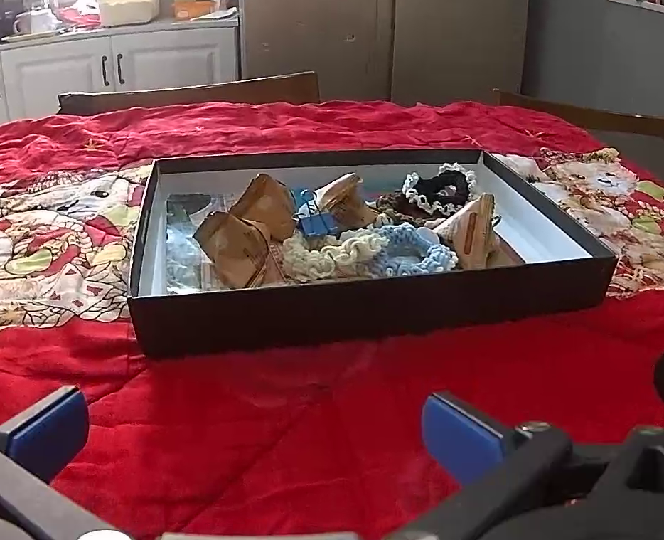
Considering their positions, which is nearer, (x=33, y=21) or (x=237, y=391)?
(x=237, y=391)

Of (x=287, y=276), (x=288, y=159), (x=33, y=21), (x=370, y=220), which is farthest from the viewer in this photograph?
(x=33, y=21)

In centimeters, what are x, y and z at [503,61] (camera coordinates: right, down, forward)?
(58.0, -67.3, 158.3)

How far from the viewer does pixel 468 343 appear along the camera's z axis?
31.5cm

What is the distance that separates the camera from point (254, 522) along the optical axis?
0.202 metres

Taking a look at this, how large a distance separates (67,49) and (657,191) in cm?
186.4

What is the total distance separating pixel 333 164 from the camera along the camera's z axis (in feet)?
1.578

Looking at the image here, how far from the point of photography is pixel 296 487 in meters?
0.220

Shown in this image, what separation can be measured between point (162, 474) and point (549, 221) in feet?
1.141

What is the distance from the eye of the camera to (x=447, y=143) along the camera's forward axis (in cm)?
63.0

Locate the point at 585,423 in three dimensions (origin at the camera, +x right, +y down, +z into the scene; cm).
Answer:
(14.2, 8.3, 25.9)

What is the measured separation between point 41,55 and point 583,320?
6.403 feet

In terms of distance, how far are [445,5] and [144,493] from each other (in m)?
1.614

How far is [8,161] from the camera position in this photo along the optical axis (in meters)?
0.540

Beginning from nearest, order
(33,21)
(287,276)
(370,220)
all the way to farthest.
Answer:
(287,276) → (370,220) → (33,21)

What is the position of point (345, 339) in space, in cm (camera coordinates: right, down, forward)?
(0.8, 4.0, 30.8)

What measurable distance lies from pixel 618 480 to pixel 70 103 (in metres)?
0.935

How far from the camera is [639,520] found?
61 millimetres

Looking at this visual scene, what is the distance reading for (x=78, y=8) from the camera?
1.750 meters

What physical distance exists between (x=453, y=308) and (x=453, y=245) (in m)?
0.071

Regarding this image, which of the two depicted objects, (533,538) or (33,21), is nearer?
(533,538)

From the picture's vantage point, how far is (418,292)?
30.1 centimetres

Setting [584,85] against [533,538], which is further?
[584,85]
